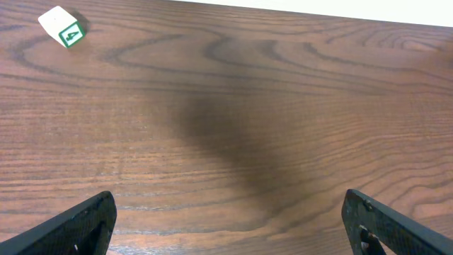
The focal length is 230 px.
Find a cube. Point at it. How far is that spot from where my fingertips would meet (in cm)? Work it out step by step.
Where the fingertips would meet: at (223, 210), depth ~ 9.5 cm
Cube: at (60, 24), depth ~ 26.9 cm
Ahead = object depth - fingertip depth = 26.9 - 9.5 = 17.4 cm
Right of the fingertips ~ -19.4 cm
Down from the fingertips ~ -15.6 cm
Total distance = sqrt(ahead**2 + right**2 + down**2) = sqrt(17.4**2 + (-19.4)**2 + (-15.6)**2) = 30.4 cm
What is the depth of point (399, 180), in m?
0.339
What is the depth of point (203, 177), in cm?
28.1
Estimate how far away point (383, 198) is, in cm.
32.4
